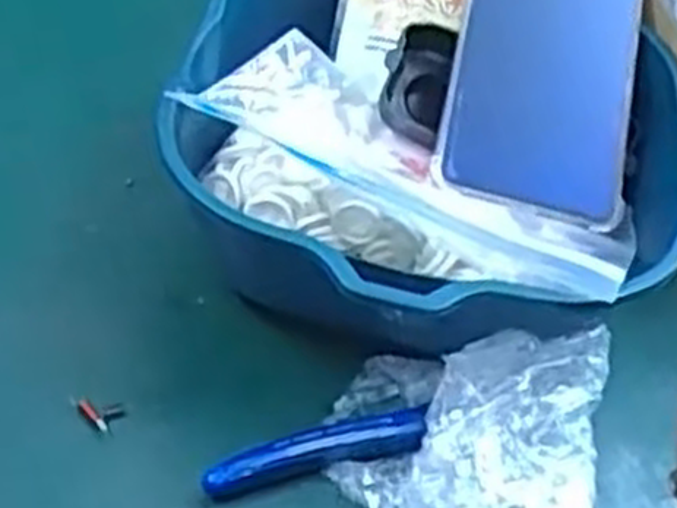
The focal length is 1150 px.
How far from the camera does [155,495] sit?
406mm

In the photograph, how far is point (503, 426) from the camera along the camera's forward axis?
0.402m

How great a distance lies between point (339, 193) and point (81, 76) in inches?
12.56

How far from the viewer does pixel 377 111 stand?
49.9 cm

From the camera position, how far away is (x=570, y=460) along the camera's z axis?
0.417m

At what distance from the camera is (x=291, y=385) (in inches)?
17.43

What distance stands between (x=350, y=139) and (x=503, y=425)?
0.491 feet

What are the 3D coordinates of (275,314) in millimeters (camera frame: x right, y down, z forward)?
(-26, 24, 459)

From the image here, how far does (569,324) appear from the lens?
0.429 metres

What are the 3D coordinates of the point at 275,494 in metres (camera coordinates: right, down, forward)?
(-0.023, 0.085, 0.414)

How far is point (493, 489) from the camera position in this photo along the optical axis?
1.268ft

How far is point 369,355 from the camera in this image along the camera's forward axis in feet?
1.485

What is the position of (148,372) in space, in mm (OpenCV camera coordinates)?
(-76, 47, 455)

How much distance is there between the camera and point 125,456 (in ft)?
1.368
